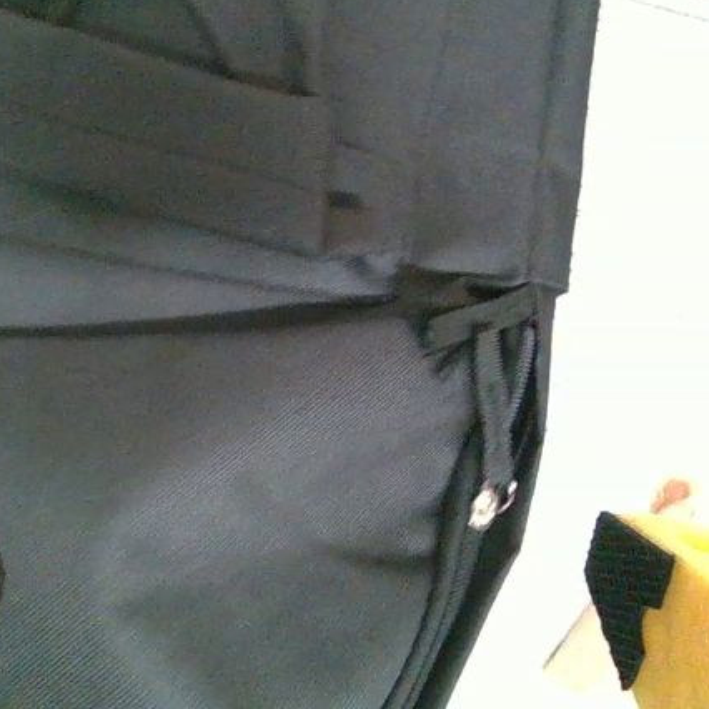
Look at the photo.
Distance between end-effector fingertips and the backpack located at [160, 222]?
Approx. 11.0 cm.
